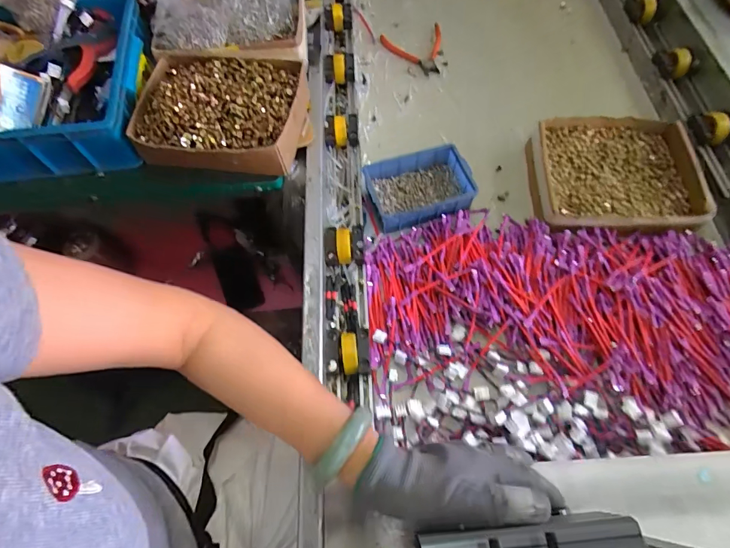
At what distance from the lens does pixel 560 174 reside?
600 millimetres

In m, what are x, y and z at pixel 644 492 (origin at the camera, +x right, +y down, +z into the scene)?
(0.261, 0.204, 0.387)

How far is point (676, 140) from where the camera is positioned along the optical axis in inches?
24.31

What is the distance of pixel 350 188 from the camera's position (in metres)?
0.616

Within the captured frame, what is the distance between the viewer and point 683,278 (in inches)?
20.34

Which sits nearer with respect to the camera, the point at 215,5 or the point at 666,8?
the point at 215,5

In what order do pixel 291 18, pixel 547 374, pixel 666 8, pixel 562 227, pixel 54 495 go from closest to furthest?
pixel 54 495, pixel 547 374, pixel 562 227, pixel 291 18, pixel 666 8

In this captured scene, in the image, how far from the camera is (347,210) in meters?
0.594

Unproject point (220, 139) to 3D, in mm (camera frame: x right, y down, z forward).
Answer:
(-186, -174, 536)

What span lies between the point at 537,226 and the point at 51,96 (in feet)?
2.223

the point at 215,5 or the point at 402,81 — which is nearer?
the point at 215,5

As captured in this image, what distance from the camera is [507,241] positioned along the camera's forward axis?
1.864 ft

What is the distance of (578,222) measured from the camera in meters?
0.561

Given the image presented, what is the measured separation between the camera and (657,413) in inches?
18.40

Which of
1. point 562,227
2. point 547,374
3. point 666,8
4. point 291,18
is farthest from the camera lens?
point 666,8

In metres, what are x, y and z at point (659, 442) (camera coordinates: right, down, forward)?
(0.316, 0.181, 0.447)

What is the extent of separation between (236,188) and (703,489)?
0.618 meters

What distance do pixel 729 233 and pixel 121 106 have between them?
0.848 meters

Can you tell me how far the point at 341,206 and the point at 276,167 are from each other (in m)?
0.105

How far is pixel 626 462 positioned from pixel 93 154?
72.5 cm

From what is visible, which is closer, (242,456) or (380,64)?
(242,456)

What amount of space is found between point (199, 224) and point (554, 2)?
865mm

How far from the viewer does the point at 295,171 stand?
582mm
